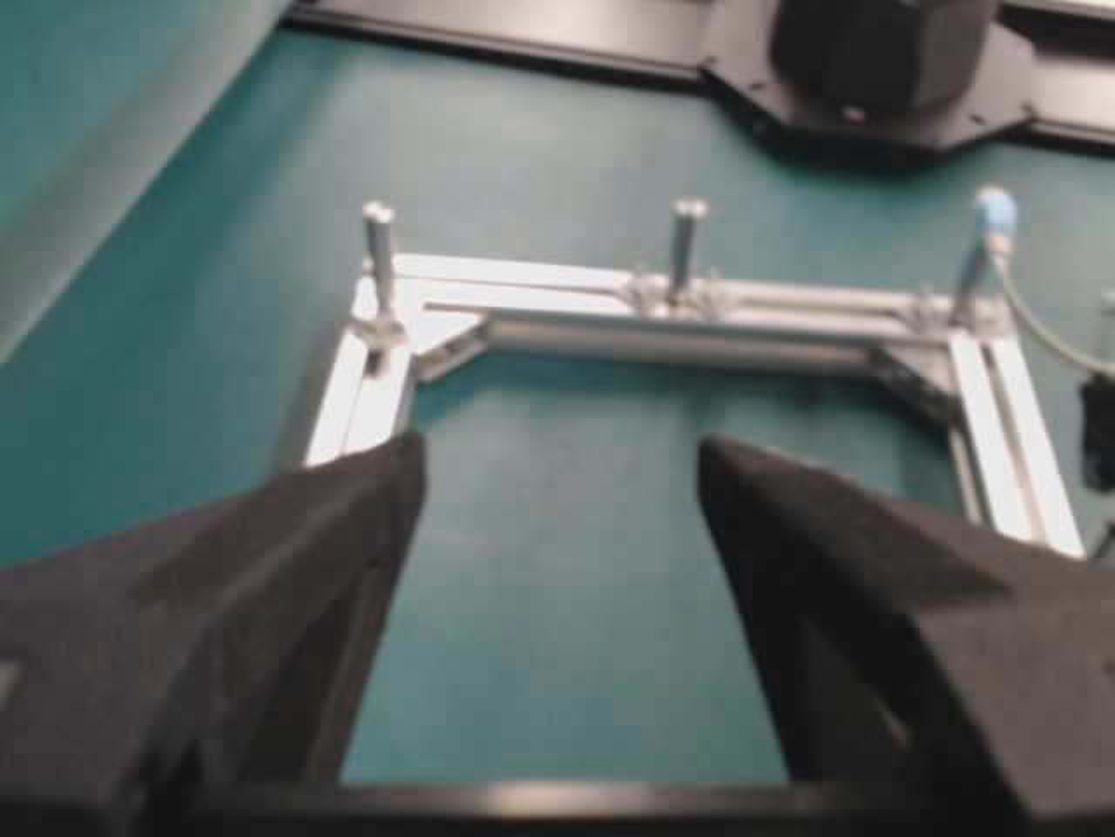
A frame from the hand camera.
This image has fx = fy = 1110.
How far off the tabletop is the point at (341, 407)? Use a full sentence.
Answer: Measured up from the tabletop, the point at (341, 407) is at 1.0 inches.
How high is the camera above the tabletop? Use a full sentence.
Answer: The camera is 14.4 inches above the tabletop.
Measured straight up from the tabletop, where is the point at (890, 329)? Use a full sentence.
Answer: The point at (890, 329) is 1.1 inches above the tabletop.
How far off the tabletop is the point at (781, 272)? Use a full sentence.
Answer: Measured up from the tabletop, the point at (781, 272) is at 0.0 inches.
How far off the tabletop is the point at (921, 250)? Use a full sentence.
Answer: Measured up from the tabletop, the point at (921, 250) is at 0.0 inches.
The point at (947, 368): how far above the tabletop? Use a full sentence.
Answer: Measured up from the tabletop, the point at (947, 368) is at 0.8 inches.
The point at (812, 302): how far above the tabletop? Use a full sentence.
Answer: The point at (812, 302) is 1.1 inches above the tabletop.
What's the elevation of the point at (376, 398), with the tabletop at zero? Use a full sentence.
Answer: Relative to the tabletop, the height of the point at (376, 398) is 0.9 inches.
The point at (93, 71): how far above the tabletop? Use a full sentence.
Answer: Measured up from the tabletop, the point at (93, 71) is at 3.0 inches.
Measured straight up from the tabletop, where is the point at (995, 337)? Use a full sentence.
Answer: Relative to the tabletop, the height of the point at (995, 337) is 1.0 inches.
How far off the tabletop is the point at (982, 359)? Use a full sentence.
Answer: The point at (982, 359) is 0.7 inches above the tabletop.
